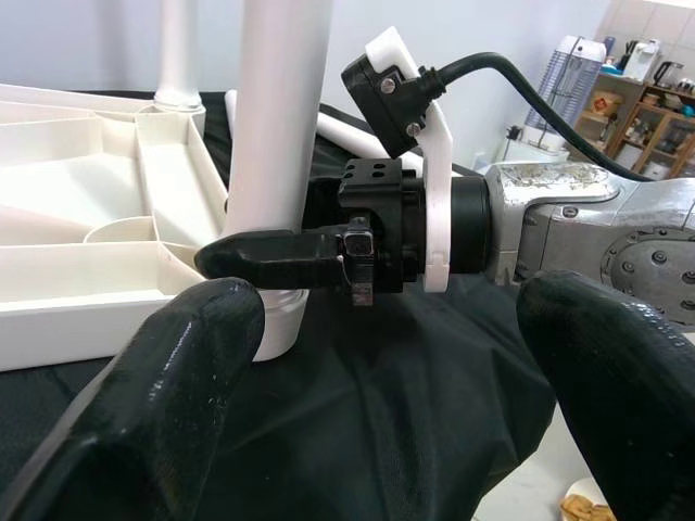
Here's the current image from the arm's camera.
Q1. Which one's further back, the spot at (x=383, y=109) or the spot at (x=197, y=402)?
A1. The spot at (x=383, y=109) is the more distant one.

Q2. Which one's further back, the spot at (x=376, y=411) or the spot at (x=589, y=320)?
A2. The spot at (x=376, y=411) is the more distant one.

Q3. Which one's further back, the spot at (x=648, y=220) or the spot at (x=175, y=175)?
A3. The spot at (x=175, y=175) is the more distant one.

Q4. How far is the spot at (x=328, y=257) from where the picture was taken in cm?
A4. About 17.1 centimetres.

